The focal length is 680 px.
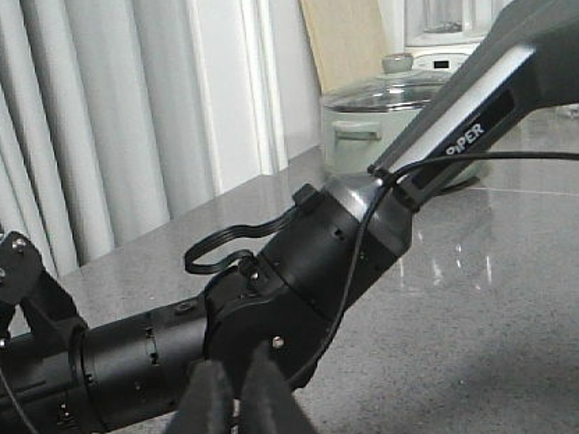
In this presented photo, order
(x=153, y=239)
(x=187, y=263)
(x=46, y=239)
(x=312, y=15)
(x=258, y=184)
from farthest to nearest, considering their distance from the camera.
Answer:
(x=312, y=15), (x=258, y=184), (x=153, y=239), (x=46, y=239), (x=187, y=263)

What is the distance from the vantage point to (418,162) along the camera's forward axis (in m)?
0.343

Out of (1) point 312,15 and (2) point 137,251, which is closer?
(2) point 137,251

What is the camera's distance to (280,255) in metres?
0.347

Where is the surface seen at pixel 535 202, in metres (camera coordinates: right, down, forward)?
(0.317, -0.019, 0.917)

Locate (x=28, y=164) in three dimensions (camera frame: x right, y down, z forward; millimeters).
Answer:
(-330, -66, 843)

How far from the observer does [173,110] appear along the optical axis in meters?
1.036

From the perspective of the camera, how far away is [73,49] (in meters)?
0.861

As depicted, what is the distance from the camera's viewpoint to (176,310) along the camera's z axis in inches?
14.01

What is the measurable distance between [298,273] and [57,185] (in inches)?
24.65

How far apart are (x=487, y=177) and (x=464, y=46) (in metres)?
0.379

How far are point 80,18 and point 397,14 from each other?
0.869 metres

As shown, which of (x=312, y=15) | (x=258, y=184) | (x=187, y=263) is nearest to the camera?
(x=187, y=263)

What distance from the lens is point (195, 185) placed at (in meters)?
1.094

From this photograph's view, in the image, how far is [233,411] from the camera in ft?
0.331

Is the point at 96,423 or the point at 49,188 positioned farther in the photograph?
the point at 49,188

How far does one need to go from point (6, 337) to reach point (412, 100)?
30.96 inches

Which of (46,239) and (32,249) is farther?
(46,239)

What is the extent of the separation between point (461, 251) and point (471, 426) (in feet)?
1.044

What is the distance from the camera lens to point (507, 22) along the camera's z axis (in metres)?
0.360

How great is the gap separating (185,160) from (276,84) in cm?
24.4

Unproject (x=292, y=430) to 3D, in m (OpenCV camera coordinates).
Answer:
(0.000, 0.026, 0.085)

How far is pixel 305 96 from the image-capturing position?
4.332 ft
